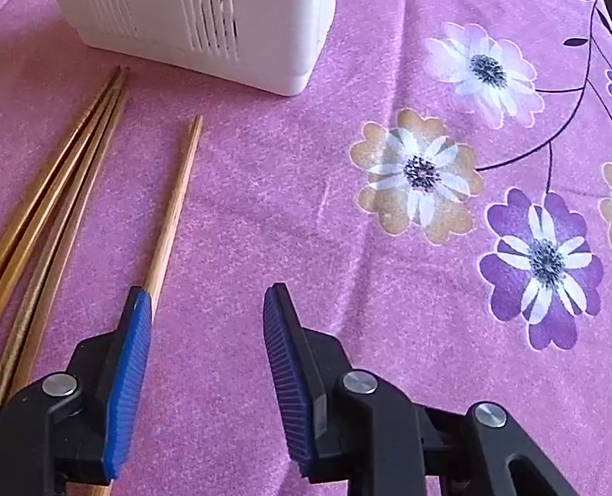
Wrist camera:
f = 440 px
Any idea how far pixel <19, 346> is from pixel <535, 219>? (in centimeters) Looks like 22.8 centimeters.
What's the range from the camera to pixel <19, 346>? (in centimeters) Depth: 14.7 centimeters.
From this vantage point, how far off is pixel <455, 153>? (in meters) Roughly 0.196 meters.
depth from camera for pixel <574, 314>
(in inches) 6.8 inches or so.
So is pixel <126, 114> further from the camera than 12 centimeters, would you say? yes
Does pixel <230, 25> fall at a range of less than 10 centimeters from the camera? no
